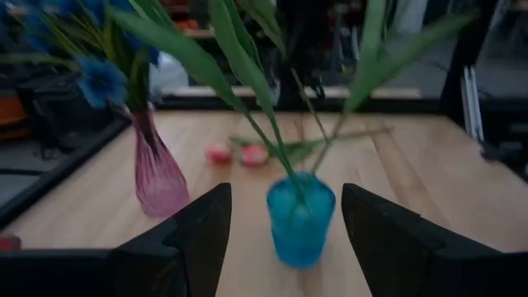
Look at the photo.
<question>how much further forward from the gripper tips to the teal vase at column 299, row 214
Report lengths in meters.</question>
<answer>Around 0.122 meters forward.</answer>
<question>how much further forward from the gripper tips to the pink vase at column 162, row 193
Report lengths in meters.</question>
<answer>Around 0.215 meters forward.</answer>
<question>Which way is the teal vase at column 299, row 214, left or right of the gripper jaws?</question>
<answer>Right for the teal vase at column 299, row 214.</answer>
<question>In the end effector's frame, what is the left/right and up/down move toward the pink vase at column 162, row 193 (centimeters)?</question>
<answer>Move 14.8 centimeters to the left and 11.8 centimeters down.</answer>
